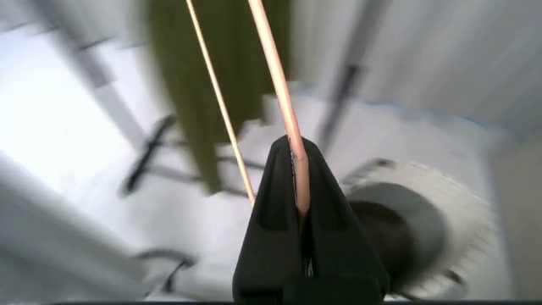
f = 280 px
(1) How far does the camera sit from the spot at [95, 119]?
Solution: That's 137.7 centimeters.
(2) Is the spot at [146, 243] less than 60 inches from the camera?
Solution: Yes
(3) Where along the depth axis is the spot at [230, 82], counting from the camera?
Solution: The depth is 62.7 centimeters.
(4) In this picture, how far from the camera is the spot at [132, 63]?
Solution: I'd estimate 156.3 centimeters.
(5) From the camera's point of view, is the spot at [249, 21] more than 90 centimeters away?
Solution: No
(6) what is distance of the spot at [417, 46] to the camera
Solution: Close to 114.7 centimeters.
